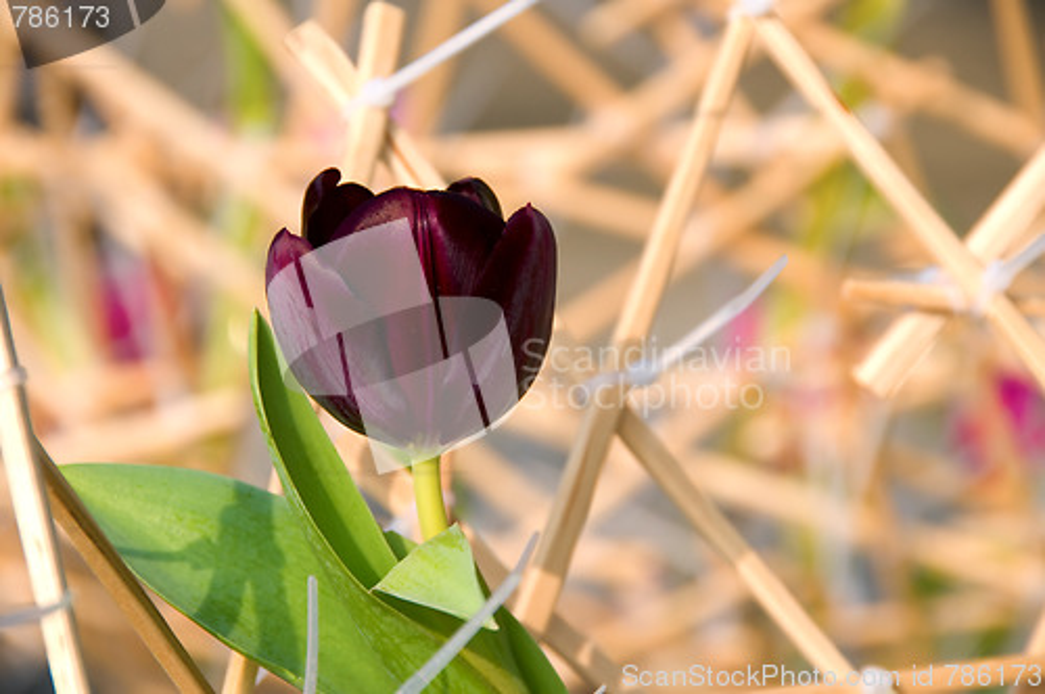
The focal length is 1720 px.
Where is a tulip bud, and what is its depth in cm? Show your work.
Position in the image: (412, 310)
Opposite edges: (268, 264), (546, 350)
Size in pixels = sqrt((546 - 268)^2 + (350 - 264)^2) = 291 px
Actual size ≈ 5.8 cm
Distance = focal length * actual size / size in pixels = 1720 * 5.8 / 291 = 34.3 cm
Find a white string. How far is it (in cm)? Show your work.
Position in the image: (690, 339)
Opposite edges: (588, 394), (786, 264)
Size in pixels = sqrt((786 - 588)^2 + (394 - 264)^2) = 237 px
Actual size ≈ 5.9 cm
Distance = focal length * actual size / size in pixels = 1720 * 5.9 / 237 = 42.8 cm
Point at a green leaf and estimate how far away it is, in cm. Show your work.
Position in the image: (314, 467)
Opposite edges: (251, 325), (373, 584)
Size in pixels = sqrt((373 - 251)^2 + (584 - 325)^2) = 286 px
Actual size ≈ 6.1 cm
Distance = focal length * actual size / size in pixels = 1720 * 6.1 / 286 = 36.7 cm
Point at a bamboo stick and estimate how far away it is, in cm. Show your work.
Position in the image: (625, 337)
Opposite edges: (529, 626), (742, 19)
Size in pixels = sqrt((742 - 529)^2 + (626 - 19)^2) = 643 px
Actual size ≈ 16.3 cm
Distance = focal length * actual size / size in pixels = 1720 * 16.3 / 643 = 43.6 cm
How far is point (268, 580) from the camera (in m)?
0.372
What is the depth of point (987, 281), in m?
0.453
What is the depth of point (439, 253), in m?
0.336
